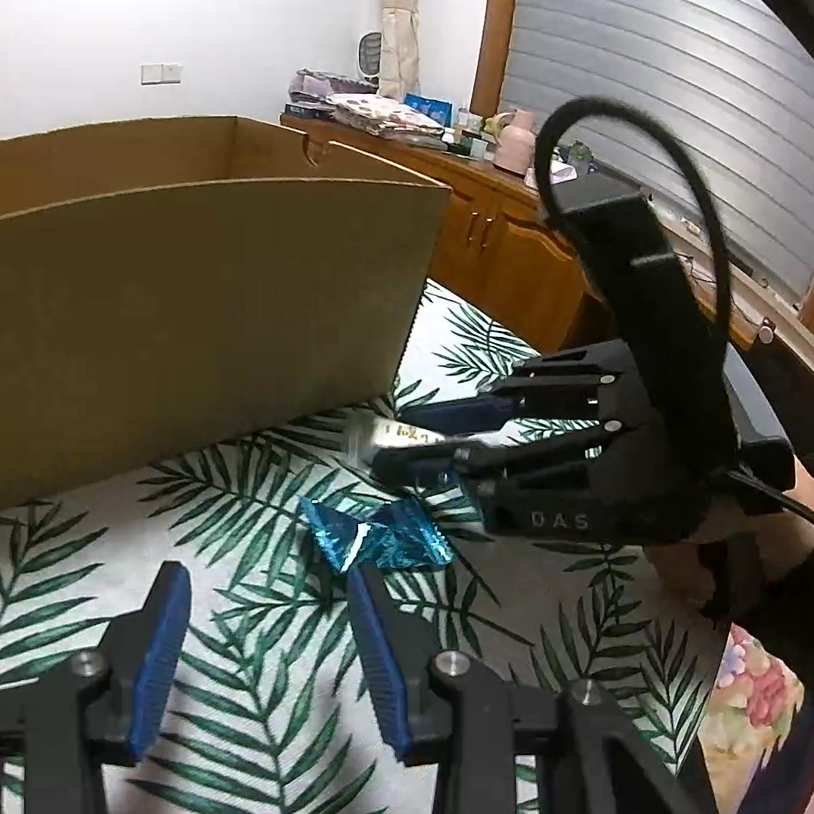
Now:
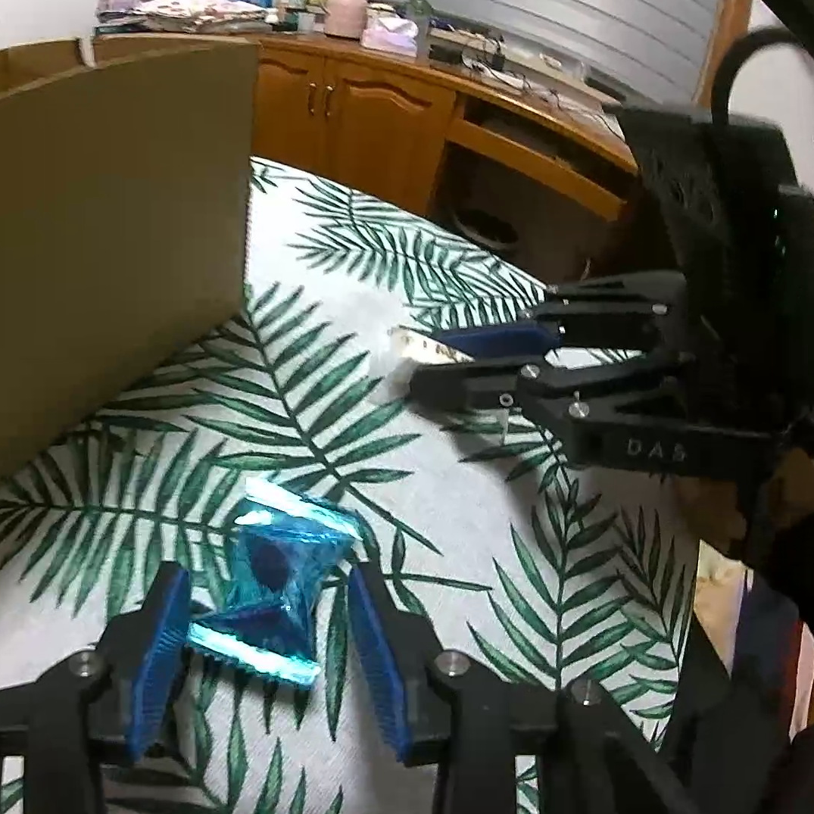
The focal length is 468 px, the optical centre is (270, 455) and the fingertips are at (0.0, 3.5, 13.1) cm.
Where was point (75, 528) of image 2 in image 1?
[227, 505]
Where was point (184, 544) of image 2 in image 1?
[311, 542]
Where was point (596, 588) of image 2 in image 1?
[620, 672]
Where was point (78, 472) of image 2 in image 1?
[239, 469]
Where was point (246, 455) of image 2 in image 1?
[372, 497]
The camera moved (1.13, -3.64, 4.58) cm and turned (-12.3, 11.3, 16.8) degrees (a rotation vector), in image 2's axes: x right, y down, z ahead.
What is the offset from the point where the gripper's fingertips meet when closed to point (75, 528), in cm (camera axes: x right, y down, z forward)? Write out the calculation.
Match in image 1: (227, 505)
Lens distortion: small
Without the rotation = (227, 505) rotated by (12.3, -11.3, -16.8) degrees = (134, 430)
Shift in y = 430 - 528 = -98 px
Pixels from centre = 430 - 455 = -25 px
Depth = (focal length · move down - pixels from centre · move ahead) / shift = (468 · (-3.64) - (-25) · 4.58) / (-98) = (-1703.52 - (-114.5)) / (-98) = -1589.02 / (-98) = 16.2 cm
Right of the camera ≈ -7.3 cm
Down from the camera ≈ 2.7 cm
From the fingertips = (right, down, depth) - fingertips = (-7.3, 2.7, 16.2) - (0.0, 3.5, 13.1) = (-7.3, -0.8, 3.1) cm
Would closing now pinch that exact spot? no
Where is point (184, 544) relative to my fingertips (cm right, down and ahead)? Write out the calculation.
Match in image 1: (311, 542)
Lens distortion: small
Without the rotation = (311, 542) rotated by (12.3, -11.3, -16.8) degrees = (228, 440)
Shift in y = 440 - 544 = -104 px
Pixels from centre = 440 - 455 = -15 px
Depth = (focal length · move down - pixels from centre · move ahead) / shift = (468 · (-3.64) - (-15) · 4.58) / (-104) = (-1703.52 - (-68.7)) / (-104) = -1634.82 / (-104) = 15.7 cm
Right of the camera ≈ -3.0 cm
Down from the camera ≈ 3.1 cm
From the fingertips = (right, down, depth) - fingertips = (-3.0, 3.1, 15.7) - (0.0, 3.5, 13.1) = (-3.0, -0.4, 2.6) cm
Would closing now pinch that exact spot? no
